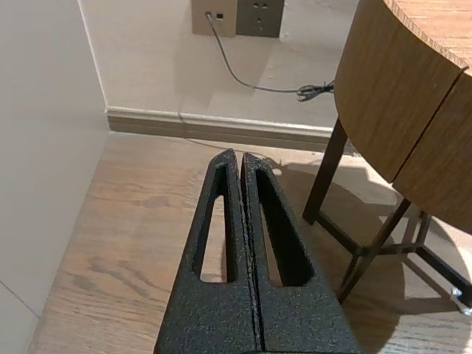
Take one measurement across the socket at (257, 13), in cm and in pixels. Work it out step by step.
Real size ≈ 8.2 cm
Endpoints: (237, 12), (282, 15)
Size in the image = √((282 − 237)² + (15 − 12)²) = 45 px
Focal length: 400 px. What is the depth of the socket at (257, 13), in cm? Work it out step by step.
Depth = focal length × real size / size in the image = 400 × 8.2 / 45 = 72.9 cm
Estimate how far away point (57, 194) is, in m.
0.769
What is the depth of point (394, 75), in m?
0.364
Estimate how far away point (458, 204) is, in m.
0.370
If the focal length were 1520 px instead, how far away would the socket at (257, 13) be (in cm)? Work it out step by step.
Depth = focal length × real size / size in the image = 1520 × 8.2 / 45 = 277.0 cm
